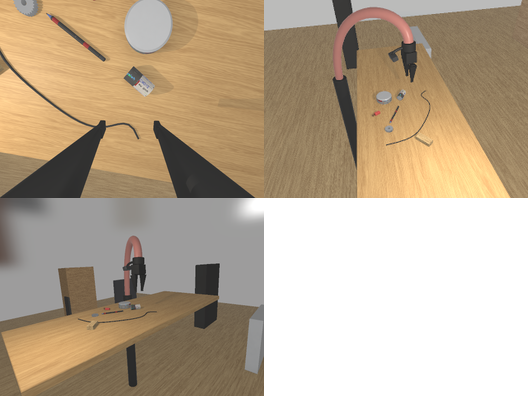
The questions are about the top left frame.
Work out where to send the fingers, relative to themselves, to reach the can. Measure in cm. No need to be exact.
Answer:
right: 3 / up: 14 / forward: 9
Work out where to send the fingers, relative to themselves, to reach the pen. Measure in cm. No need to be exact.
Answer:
left: 11 / up: 13 / forward: 12
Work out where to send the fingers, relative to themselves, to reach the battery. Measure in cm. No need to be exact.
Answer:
right: 2 / up: 5 / forward: 9
